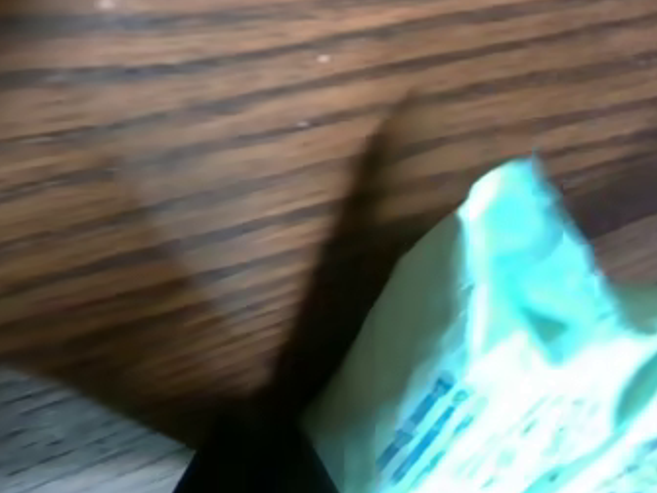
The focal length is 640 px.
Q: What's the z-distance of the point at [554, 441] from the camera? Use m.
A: Somewhere near 0.088 m.
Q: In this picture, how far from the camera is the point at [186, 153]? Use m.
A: Looks like 0.062 m.
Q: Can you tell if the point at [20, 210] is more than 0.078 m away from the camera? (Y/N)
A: N
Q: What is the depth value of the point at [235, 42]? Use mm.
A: 58 mm from the camera.
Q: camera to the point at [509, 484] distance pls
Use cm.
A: 9.1 cm or so.
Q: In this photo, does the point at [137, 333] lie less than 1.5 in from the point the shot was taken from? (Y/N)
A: N
